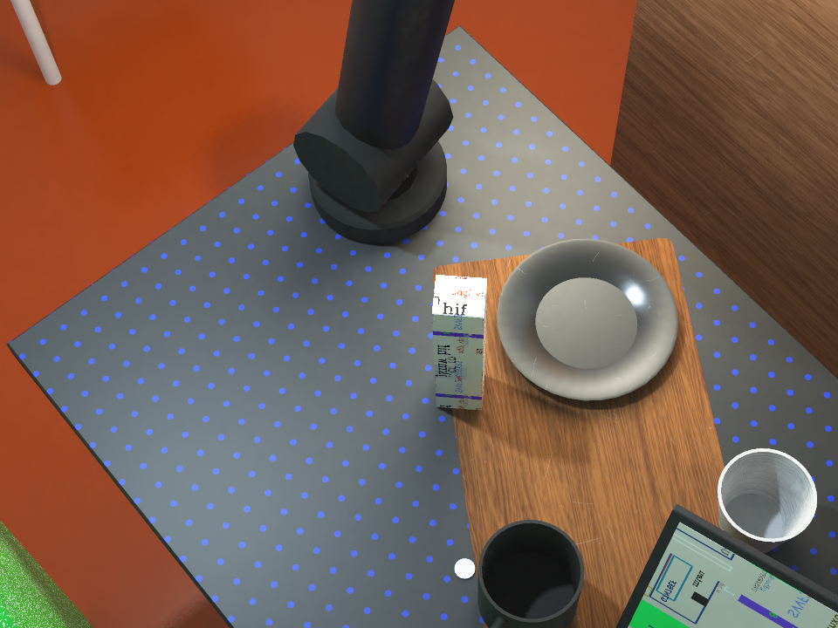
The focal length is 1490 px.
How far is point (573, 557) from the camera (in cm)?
129.3
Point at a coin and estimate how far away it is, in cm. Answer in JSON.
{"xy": [464, 569], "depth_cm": 135.9}
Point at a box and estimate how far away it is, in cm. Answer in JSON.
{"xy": [459, 341], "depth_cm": 129.4}
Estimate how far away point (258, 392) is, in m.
1.445
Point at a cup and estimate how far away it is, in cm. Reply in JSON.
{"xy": [765, 498], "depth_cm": 137.8}
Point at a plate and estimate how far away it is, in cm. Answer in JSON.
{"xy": [587, 319], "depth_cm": 146.4}
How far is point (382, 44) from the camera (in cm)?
122.3
